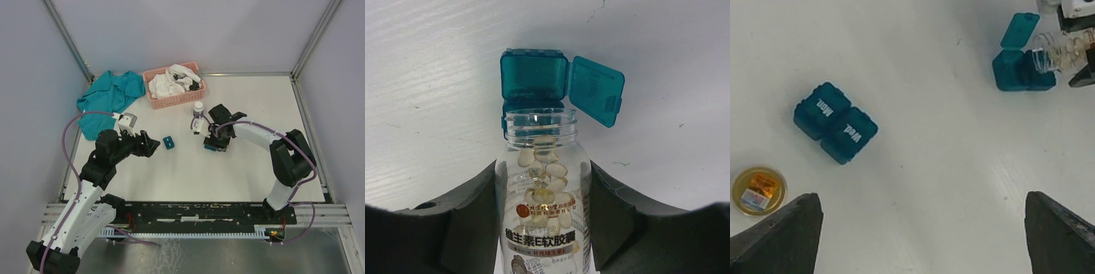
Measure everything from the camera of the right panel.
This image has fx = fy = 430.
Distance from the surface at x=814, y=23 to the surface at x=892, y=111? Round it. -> ~0.10 meters
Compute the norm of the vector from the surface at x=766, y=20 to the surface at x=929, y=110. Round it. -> ~0.16 meters
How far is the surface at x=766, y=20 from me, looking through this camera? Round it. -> ~0.37 meters
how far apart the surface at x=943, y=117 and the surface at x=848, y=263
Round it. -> ~0.15 meters
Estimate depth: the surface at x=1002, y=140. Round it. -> ~0.40 meters
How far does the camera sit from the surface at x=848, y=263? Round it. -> ~0.33 meters
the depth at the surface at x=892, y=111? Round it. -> ~0.38 meters
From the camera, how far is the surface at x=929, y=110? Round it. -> ~0.39 meters
